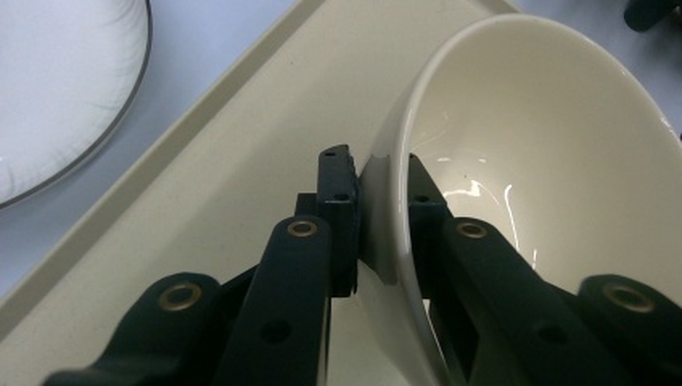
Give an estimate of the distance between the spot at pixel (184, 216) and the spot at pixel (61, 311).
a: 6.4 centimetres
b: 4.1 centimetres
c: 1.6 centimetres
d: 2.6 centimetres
a
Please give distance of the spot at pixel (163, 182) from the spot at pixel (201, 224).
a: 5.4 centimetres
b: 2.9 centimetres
b
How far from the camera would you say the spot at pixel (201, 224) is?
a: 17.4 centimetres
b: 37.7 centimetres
a
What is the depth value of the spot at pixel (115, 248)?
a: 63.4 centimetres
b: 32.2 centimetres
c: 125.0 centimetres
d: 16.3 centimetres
d
